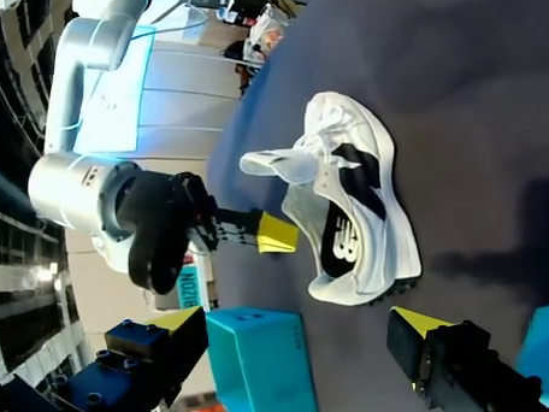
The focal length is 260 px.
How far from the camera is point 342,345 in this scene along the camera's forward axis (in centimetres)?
36.1

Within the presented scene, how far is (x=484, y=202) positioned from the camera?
0.183 meters

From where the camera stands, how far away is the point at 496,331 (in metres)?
0.154

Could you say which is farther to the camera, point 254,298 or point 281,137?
point 254,298

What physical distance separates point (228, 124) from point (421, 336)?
93.3 centimetres

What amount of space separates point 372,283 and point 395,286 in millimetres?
74

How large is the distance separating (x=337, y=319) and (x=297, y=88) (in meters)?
0.442

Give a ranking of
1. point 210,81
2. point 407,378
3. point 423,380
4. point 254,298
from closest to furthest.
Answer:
point 423,380 → point 407,378 → point 254,298 → point 210,81

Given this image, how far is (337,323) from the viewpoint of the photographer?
374 mm

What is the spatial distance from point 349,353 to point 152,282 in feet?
1.039

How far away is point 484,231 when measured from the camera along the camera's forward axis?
183 millimetres

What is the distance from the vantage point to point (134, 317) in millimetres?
1946

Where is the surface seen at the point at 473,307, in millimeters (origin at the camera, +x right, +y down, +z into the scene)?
(200, 103, 184)

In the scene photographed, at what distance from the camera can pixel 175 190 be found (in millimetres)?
214

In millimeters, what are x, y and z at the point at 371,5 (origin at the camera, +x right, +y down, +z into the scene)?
(144, -324, 290)

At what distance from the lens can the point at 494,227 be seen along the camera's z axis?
0.569 feet

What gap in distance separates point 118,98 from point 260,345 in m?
2.050

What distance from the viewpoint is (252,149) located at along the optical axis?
68.5cm

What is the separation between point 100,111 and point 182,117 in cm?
94.2

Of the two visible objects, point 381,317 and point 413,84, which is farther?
point 381,317

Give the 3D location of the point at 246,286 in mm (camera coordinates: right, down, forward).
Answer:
(-87, 238, 733)

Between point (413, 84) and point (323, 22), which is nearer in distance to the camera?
point (413, 84)

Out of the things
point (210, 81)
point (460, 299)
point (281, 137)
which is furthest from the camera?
point (210, 81)
